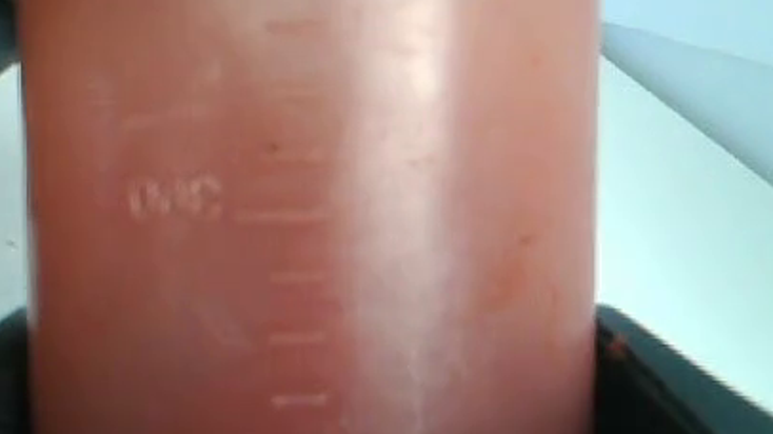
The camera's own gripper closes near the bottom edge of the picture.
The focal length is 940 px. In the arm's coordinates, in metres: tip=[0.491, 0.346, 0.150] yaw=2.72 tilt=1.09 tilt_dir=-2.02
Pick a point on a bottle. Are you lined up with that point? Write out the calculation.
Bottle: pixel (301, 235)
Where the gripper would land if it went straight down: (311, 423)
Gap right in the image ≈ -0.006 m
Gap up in the image ≈ -0.005 m (as if seen from straight overhead; perspective puts the point's pixel above the landing spot)
Image right, in the arm's axes = (cos(yaw), sin(yaw)) = (cos(2.72), sin(2.72)) = (-0.912, 0.409)
Image up, in the arm's axes = (-sin(yaw), cos(yaw)) = (-0.409, -0.912)
Move = gap right × image right + gap up × image up = -0.006 × (-0.912, 0.409) + (-0.005) × (-0.409, -0.912) = (0.008, 0.002) m
Target = tip + move = (0.491, 0.346) + (0.008, 0.002) = (0.499, 0.348) m
Distance to move = √(0.008² + 0.002²) = 0.008 m
Lined up (within 0.02 m)? 0.008 < 0.02, so yes
